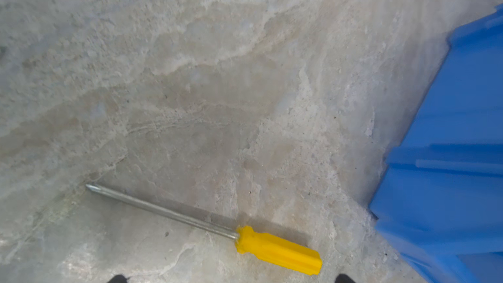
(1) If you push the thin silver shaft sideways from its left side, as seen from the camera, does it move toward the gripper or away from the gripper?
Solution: toward the gripper
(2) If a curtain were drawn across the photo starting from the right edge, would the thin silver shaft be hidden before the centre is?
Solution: no
